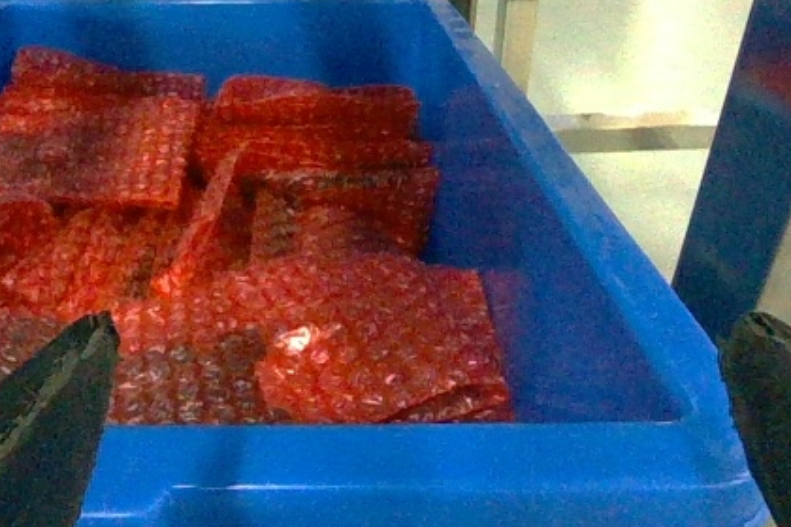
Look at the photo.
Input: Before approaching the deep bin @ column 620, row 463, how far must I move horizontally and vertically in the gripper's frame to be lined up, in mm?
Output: 41 to the right and 46 down
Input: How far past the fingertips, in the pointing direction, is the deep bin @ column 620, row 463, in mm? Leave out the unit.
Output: 17
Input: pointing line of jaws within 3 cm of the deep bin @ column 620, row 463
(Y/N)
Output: N.
